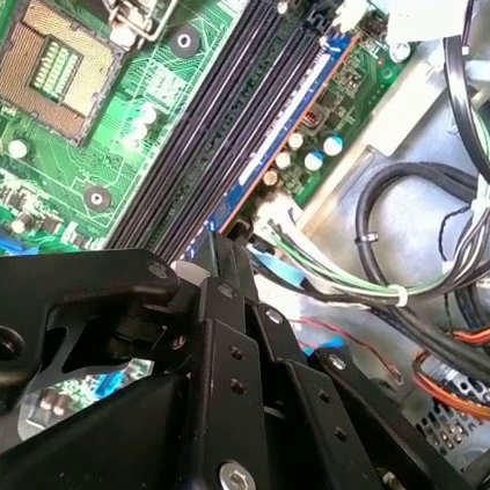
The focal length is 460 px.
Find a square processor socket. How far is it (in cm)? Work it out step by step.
Pixel: (55, 70)
Endpoints: (7, 40), (105, 97)
Apparent size = √((105 - 7)² + (97 - 40)²) = 113 px
True size ≈ 4.2 cm
Distance = focal length × true size / apparent size = 460 × 4.2 / 113 = 17.1 cm
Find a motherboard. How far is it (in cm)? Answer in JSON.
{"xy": [2, 126], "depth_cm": 19.1}
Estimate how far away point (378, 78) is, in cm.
18.6
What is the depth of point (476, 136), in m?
0.161
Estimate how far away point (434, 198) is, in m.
0.221
